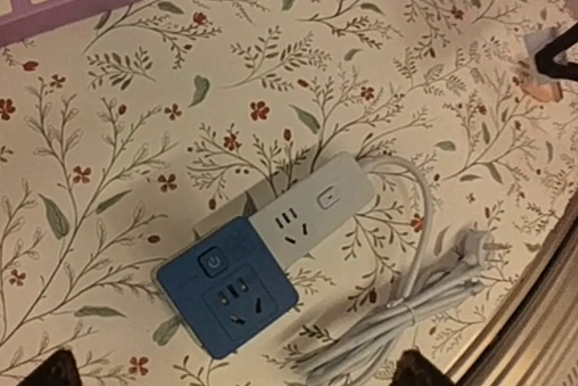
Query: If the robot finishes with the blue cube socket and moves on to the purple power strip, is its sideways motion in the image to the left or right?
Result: left
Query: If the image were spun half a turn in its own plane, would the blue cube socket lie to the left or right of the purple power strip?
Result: left
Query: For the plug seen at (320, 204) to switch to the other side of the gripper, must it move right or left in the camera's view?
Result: left
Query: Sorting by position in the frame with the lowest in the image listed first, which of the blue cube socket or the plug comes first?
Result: the blue cube socket
